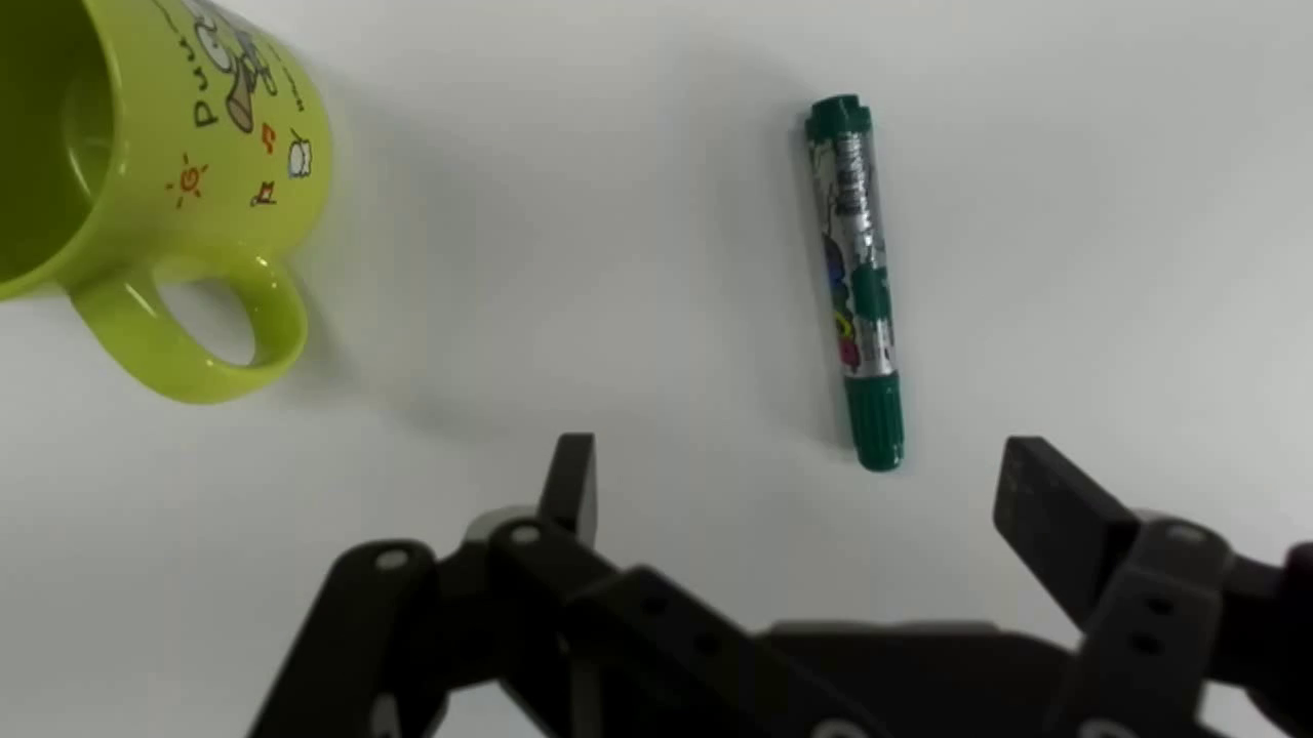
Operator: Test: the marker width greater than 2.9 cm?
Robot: no
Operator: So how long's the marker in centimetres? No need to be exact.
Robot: 12
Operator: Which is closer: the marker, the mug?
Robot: mug
